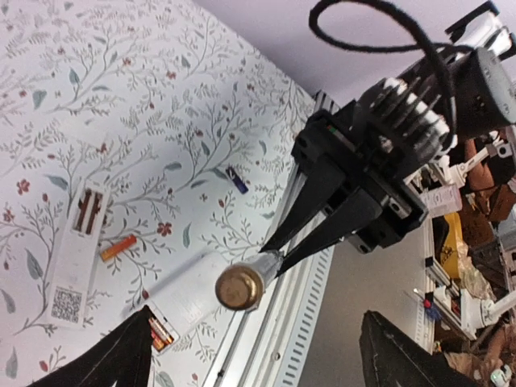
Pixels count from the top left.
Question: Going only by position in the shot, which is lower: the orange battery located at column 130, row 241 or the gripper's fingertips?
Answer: The gripper's fingertips

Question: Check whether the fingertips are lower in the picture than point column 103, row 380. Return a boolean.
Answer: False

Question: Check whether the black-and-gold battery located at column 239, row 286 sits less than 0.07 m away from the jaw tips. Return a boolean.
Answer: True

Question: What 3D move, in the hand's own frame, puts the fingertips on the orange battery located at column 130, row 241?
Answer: Left: 0.130 m / down: 0.073 m / forward: 0.150 m

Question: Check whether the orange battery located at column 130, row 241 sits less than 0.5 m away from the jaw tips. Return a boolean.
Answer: True

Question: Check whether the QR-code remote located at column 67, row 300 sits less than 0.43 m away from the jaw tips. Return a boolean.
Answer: True

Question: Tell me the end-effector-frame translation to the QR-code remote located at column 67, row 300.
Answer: Left: 0.167 m / down: 0.083 m / forward: 0.067 m

